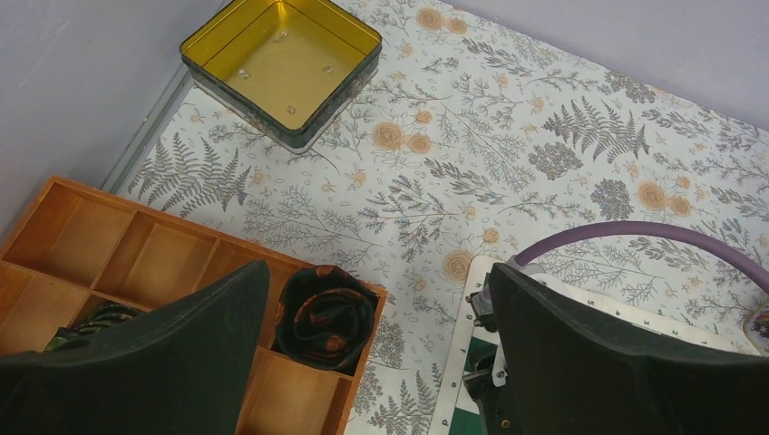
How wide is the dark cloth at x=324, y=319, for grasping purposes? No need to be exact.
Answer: approximately 9 centimetres
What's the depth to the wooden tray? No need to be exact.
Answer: approximately 40 centimetres
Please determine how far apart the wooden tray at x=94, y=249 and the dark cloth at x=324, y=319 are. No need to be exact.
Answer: approximately 25 centimetres
